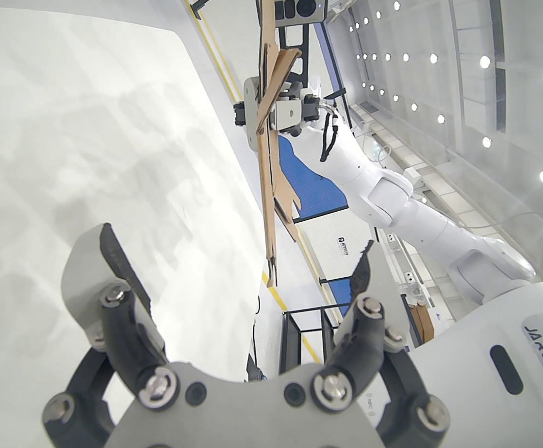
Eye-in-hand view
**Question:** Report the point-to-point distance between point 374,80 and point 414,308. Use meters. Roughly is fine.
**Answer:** ~6.4 m.

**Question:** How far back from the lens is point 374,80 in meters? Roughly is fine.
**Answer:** ~6.3 m.

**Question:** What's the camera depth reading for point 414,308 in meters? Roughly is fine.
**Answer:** ~1.9 m.

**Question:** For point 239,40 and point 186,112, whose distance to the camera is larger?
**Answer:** Point 239,40.

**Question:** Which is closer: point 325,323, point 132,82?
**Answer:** Point 132,82.

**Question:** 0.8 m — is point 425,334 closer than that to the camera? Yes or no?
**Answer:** No.

